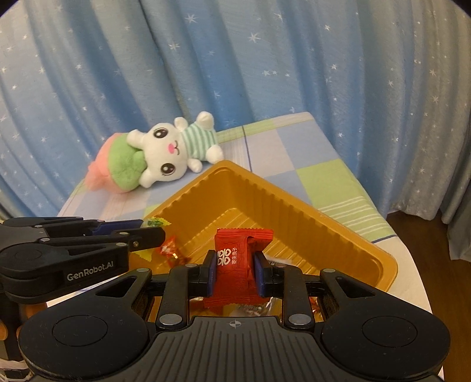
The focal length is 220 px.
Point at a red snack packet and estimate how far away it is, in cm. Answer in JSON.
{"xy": [235, 264], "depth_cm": 13.0}
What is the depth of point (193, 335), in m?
0.050
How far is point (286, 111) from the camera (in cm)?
55.4
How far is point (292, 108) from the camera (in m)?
0.549
